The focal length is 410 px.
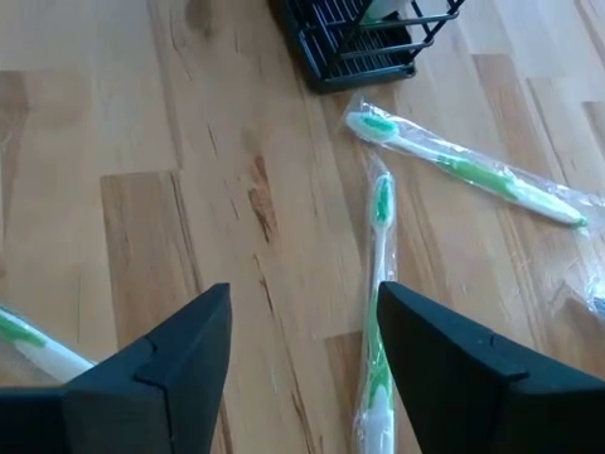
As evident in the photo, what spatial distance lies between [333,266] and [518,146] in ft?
0.570

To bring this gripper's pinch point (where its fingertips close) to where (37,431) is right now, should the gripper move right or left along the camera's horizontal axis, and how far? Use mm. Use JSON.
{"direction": "left", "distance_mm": 26}

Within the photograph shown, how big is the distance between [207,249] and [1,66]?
0.143 m

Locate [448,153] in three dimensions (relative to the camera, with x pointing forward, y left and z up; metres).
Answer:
(0.271, -0.093, 0.047)

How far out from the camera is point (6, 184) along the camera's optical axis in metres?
0.185

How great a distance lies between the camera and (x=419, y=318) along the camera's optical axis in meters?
0.084

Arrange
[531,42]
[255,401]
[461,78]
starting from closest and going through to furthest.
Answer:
[255,401], [461,78], [531,42]

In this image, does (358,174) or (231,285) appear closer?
(231,285)

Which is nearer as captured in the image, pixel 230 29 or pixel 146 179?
pixel 146 179

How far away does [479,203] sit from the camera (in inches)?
10.80

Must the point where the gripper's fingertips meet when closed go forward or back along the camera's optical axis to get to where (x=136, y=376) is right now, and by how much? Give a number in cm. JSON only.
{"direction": "back", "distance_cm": 5.1}

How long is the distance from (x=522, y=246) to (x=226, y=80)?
0.706 ft

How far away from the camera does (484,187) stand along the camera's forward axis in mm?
275

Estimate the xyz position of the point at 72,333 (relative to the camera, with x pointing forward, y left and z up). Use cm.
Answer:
(17.6, 10.4, -4.8)

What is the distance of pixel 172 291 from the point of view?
7.72 inches

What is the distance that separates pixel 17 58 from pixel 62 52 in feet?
0.074

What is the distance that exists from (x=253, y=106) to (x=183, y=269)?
0.106m

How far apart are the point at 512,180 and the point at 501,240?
0.040 m

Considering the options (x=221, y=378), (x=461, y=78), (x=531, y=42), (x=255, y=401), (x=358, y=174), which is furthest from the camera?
(x=531, y=42)

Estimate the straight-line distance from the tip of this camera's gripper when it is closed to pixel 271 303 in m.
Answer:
0.105

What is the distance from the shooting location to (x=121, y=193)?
0.663ft

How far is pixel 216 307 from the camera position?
0.086 metres

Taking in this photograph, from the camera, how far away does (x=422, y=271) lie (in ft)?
0.806

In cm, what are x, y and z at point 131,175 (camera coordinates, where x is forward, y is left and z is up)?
(20.7, 8.9, 2.6)

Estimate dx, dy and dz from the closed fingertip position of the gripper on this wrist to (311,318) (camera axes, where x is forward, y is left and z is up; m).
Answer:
(0.106, -0.002, -0.029)

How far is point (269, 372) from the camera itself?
20.0 cm

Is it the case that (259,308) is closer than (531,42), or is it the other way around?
(259,308)
